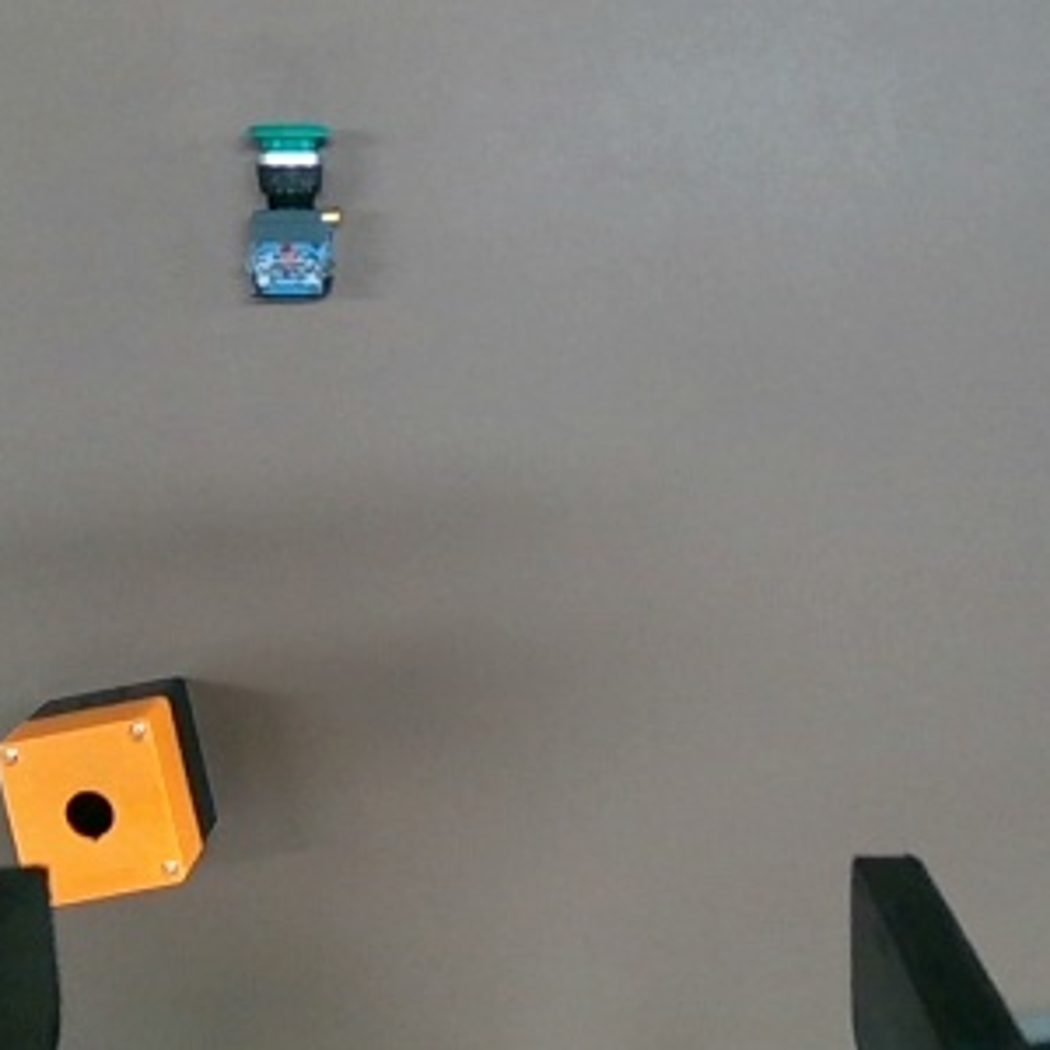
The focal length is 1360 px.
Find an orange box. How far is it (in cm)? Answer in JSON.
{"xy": [106, 789], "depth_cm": 60.0}
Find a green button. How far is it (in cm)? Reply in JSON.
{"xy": [285, 211], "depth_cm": 61.6}
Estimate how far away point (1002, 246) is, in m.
0.641
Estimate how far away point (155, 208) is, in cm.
64.0
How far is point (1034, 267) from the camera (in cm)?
64.2
